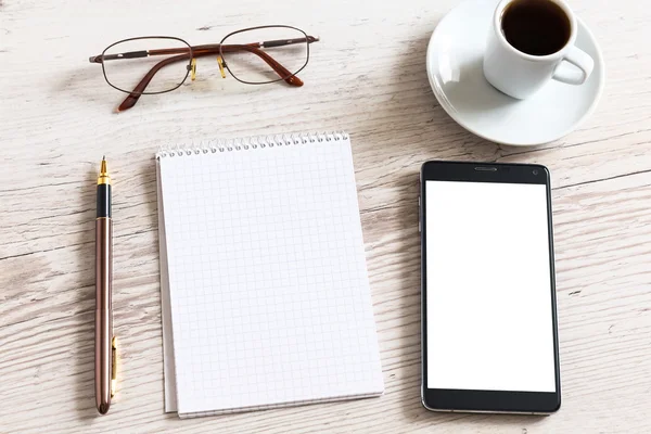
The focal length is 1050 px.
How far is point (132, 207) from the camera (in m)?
0.634
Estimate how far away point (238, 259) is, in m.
0.620
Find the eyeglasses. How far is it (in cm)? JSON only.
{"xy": [182, 56], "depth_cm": 66.0}
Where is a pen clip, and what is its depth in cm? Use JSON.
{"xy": [113, 366], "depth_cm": 60.6}
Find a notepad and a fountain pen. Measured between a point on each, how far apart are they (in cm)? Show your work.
Notepad: at (263, 277), depth ≈ 61.8 cm
Fountain pen: at (103, 296), depth ≈ 60.7 cm
Difference across the image ≈ 9.2 cm
Depth difference = 61.8 - 60.7 = 1.1 cm
Total distance = √(difference across the image² + depth difference²) = √(9.2² + 1.1²) = 9.3 cm
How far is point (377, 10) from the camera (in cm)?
67.8
